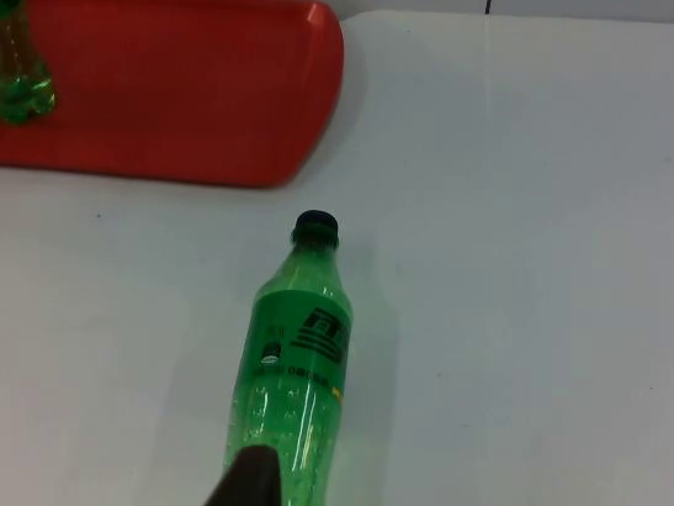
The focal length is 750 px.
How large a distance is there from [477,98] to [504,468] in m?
0.345

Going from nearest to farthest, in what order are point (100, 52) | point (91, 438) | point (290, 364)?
point (290, 364) < point (91, 438) < point (100, 52)

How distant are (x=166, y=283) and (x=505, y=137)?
0.970ft

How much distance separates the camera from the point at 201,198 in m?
0.565

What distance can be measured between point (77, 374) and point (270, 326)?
134mm

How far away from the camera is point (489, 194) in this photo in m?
0.570

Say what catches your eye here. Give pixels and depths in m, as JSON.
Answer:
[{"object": "tray", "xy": [169, 98], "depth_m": 0.643}]

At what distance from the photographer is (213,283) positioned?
508mm

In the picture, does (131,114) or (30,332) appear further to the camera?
(131,114)

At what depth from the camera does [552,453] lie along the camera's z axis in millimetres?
424

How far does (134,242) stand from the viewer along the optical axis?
53.3 centimetres

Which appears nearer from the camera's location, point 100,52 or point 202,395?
point 202,395

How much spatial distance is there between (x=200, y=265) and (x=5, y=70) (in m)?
0.233

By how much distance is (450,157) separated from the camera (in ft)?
1.967

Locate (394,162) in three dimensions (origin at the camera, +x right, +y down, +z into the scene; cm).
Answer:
(4.5, -7.1, 59.5)

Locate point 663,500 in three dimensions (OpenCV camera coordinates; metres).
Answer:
(0.175, 0.133, 0.407)

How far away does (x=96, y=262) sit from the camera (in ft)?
1.704

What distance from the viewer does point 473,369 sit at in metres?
0.463
